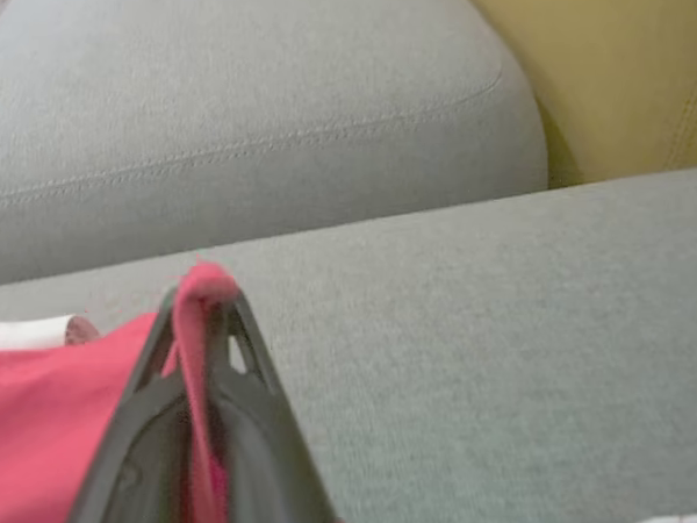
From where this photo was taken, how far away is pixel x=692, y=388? Roughly 21.5 cm from the viewpoint.
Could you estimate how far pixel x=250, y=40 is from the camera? Roughly 48.0 cm from the viewpoint.
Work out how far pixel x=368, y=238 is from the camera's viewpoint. Approximately 30.0 cm.
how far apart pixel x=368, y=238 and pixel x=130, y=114 The distance is about 24.5 cm.
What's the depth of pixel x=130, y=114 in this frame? It's about 42.9 cm away.
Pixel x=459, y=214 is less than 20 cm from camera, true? nope
